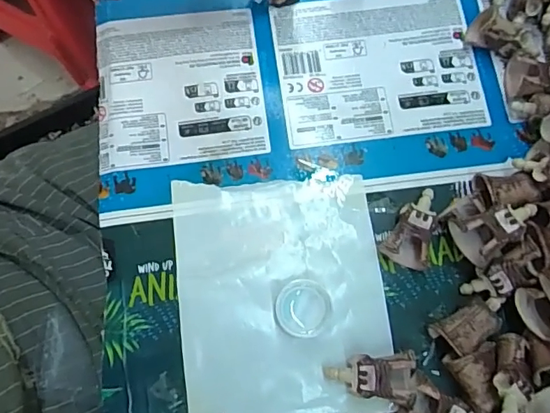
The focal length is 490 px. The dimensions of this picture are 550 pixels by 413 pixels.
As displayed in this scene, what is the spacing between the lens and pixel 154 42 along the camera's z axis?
33.9cm

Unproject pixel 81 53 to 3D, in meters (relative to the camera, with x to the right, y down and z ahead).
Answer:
(-0.386, -0.305, 0.985)

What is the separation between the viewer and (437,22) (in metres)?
0.344

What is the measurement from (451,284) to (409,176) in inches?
2.83

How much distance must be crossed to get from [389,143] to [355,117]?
0.028 m

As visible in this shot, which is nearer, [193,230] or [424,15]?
[193,230]

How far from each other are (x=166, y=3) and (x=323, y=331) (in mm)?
247

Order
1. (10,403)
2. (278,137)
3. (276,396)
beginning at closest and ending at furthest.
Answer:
1. (10,403)
2. (276,396)
3. (278,137)

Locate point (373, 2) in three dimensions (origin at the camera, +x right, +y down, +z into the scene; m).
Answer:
(0.070, -0.145, 0.350)

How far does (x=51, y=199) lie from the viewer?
1.359ft

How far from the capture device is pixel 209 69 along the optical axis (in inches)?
13.15

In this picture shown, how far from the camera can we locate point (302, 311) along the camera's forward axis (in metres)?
0.289

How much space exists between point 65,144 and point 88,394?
223 millimetres

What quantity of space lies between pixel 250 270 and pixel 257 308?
2.3 centimetres

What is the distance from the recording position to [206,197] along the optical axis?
1.024 feet

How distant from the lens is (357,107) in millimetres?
328

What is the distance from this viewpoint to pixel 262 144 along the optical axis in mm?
323

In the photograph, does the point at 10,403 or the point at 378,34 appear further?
the point at 378,34

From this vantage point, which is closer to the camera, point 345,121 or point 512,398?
point 512,398

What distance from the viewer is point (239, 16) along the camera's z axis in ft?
1.133

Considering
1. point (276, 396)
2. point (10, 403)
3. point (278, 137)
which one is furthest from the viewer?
point (278, 137)

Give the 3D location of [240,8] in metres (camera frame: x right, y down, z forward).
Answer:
(-0.024, -0.139, 0.347)

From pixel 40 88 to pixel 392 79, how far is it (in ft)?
3.350
